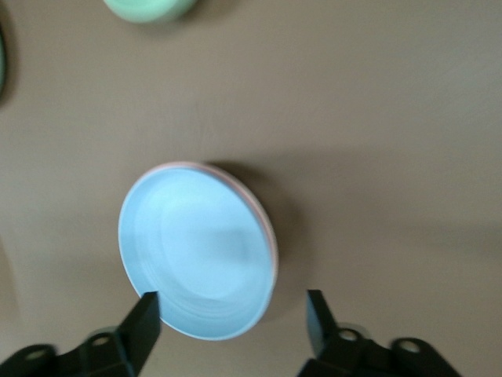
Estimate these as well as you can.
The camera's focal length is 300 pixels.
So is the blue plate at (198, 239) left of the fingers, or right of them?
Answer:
Left.
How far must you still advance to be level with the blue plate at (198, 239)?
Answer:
0.168 meters.
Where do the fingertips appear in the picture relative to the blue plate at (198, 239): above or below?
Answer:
Below.
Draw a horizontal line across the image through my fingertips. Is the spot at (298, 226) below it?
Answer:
No.
